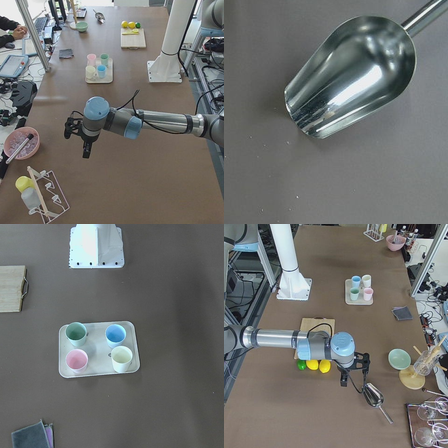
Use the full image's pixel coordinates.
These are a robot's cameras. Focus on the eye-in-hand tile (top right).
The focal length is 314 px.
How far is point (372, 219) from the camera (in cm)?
35.1
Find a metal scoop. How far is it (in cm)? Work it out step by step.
Location: (353, 76)
Opposite edges: (369, 15), (411, 78)
Apparent size = √((411 - 369)² + (78 - 15)²) = 76 px
True size ≈ 7.8 cm
Depth = focal length × true size / apparent size = 314 × 7.8 / 76 = 32.2 cm
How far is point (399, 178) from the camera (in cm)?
35.2
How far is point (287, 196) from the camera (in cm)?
36.0
